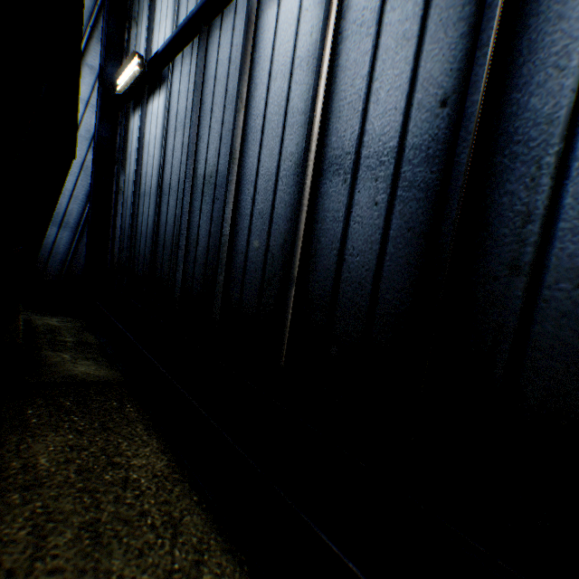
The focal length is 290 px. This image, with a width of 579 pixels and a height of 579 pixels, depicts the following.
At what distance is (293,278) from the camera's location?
303 centimetres

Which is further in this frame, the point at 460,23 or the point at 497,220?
the point at 460,23

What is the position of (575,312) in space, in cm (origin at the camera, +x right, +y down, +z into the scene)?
(153, 12, 155)

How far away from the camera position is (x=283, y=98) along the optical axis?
130 inches

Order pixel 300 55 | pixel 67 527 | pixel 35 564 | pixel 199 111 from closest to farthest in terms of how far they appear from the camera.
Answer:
pixel 35 564, pixel 67 527, pixel 300 55, pixel 199 111

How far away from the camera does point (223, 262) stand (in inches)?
161

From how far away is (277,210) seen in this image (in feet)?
10.9

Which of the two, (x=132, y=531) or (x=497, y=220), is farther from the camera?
(x=132, y=531)

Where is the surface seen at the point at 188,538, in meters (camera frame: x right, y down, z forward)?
(-0.86, 2.12, 2.46)

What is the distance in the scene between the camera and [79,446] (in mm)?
3131

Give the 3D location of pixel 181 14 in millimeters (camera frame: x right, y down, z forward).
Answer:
(-2057, -5224, 5508)

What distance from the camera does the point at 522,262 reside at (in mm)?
1714

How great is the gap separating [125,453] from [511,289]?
397 cm

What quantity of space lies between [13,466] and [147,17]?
935 centimetres

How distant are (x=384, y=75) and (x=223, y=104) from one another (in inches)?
108

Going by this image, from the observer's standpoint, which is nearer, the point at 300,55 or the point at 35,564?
the point at 35,564

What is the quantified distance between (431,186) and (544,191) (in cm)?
64

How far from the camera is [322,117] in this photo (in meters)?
2.88

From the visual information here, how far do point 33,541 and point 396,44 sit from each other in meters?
4.62

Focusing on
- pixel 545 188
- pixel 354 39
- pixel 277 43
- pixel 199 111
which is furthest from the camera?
pixel 199 111

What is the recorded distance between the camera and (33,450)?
9.44 feet

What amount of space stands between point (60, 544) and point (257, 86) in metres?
4.86

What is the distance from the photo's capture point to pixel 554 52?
1640mm
